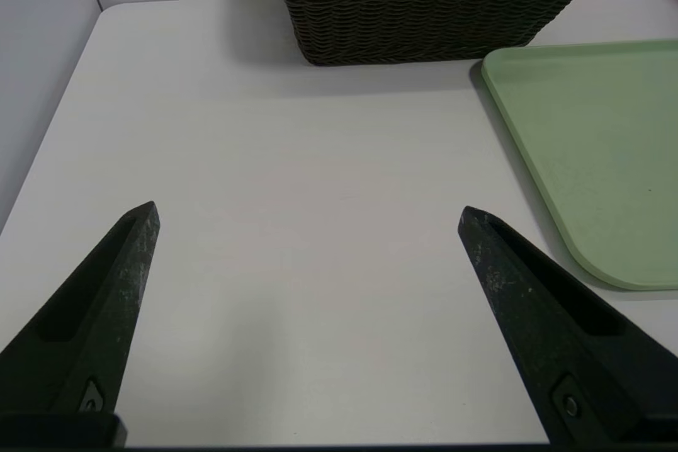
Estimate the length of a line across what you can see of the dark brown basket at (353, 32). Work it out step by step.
Physical span ≈ 23.6 cm
Edges: (294, 32), (536, 32)
Apparent span = 536 − 294 = 242 px
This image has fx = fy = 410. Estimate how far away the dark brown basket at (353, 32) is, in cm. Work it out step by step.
Depth = focal length × physical span / apparent span = 410 × 23.6 / 242 = 40.0 cm
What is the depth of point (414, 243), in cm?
29.6
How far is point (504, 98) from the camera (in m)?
0.372
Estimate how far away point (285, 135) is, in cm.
36.8
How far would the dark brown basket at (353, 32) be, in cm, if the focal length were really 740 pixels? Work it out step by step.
Depth = focal length × physical span / apparent span = 740 × 23.6 / 242 = 72.2 cm
